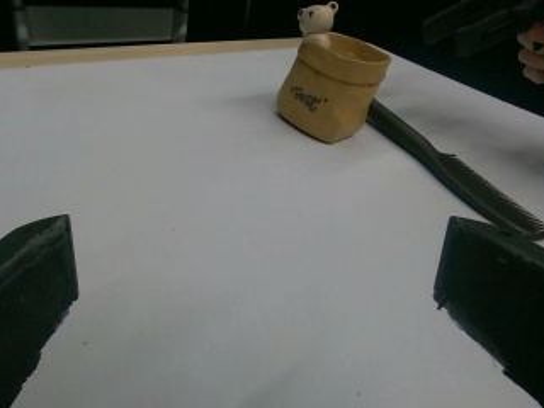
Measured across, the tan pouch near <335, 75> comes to 7.5 cm.
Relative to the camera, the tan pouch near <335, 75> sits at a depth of 30.2 cm.
